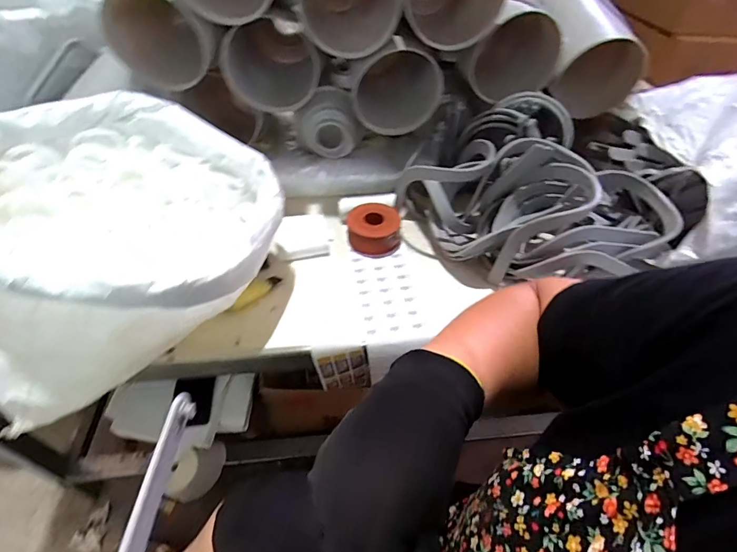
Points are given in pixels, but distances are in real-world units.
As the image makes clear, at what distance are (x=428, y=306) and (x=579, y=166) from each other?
0.333 meters

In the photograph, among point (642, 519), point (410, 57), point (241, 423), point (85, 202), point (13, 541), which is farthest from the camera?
point (13, 541)

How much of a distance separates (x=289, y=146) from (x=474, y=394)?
2.536ft

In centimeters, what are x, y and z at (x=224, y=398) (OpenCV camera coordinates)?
(-28.4, 24.2, 79.0)

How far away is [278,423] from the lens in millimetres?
903

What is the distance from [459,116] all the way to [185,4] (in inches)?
18.69

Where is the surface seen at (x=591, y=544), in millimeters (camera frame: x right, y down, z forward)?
(109, 131, 195)

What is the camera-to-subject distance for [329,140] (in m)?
0.815

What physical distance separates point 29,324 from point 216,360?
22.5 cm

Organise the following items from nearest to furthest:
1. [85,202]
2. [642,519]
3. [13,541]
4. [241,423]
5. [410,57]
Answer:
[642,519] < [85,202] < [410,57] < [241,423] < [13,541]

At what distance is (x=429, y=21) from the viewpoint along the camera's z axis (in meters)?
0.804

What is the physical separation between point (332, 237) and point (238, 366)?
11.77 inches

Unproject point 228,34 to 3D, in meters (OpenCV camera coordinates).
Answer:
(-0.226, -0.391, 0.647)

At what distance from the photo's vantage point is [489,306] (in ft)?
1.130

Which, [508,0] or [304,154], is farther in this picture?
[304,154]

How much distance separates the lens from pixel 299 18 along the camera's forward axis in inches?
25.12

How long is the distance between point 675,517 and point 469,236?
24.80 inches

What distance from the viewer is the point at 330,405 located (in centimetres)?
86.9

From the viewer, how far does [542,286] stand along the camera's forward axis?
0.370 m

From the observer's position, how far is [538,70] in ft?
2.780

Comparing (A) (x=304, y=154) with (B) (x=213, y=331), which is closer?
(B) (x=213, y=331)

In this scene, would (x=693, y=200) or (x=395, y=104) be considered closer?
(x=693, y=200)

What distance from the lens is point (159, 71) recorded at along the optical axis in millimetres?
772
